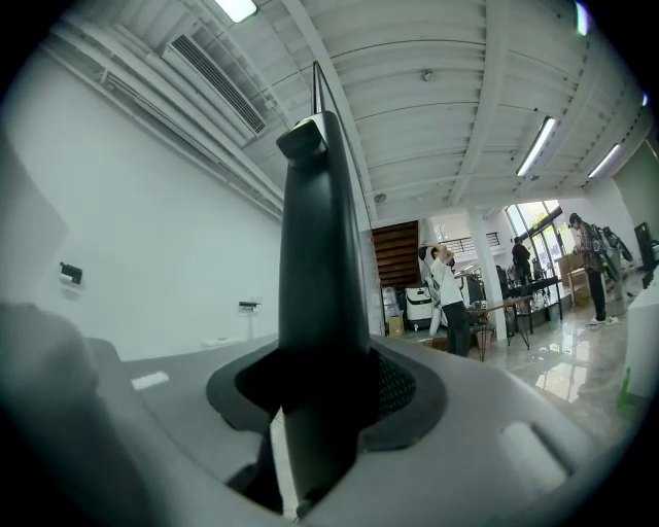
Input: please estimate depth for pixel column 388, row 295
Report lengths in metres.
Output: 3.478 metres
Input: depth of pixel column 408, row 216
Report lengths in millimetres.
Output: 2793 millimetres
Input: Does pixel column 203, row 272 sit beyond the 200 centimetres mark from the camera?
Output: no
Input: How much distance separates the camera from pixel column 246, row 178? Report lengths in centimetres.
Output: 165.5 centimetres
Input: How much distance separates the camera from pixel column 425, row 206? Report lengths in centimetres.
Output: 269.0 centimetres
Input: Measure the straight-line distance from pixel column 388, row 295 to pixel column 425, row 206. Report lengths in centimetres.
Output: 213.8 centimetres
